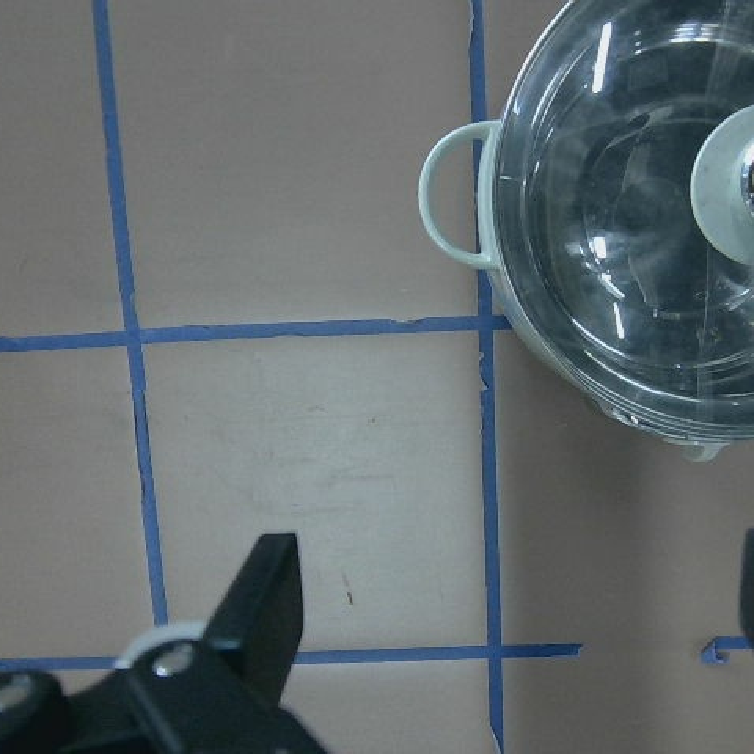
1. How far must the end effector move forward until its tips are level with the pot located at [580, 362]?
Roughly 206 millimeters
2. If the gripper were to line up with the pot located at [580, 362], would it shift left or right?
Right
